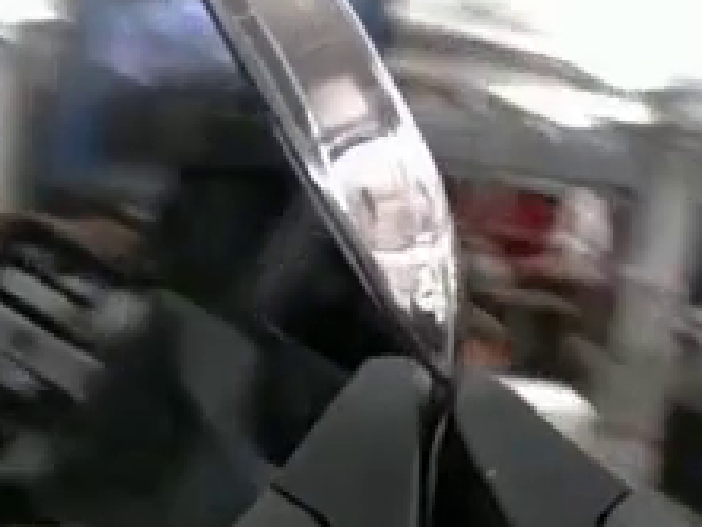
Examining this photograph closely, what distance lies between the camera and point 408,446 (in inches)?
3.29

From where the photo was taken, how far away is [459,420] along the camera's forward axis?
0.292 feet

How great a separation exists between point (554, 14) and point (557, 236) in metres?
0.981

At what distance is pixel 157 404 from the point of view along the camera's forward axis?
25.4 centimetres

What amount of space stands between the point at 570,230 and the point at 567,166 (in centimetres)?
28.3

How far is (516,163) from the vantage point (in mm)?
4575

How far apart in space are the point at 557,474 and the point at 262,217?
0.280 m

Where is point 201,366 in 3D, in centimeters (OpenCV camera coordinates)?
(-3.7, 2.6, 25.5)

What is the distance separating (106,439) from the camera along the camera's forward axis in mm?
255

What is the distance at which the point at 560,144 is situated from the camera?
179.49 inches

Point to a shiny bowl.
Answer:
(316, 100)

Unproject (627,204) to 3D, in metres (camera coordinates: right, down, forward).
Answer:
(1.220, -0.263, 4.552)

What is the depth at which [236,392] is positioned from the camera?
0.253 meters

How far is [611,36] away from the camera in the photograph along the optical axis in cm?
449.0
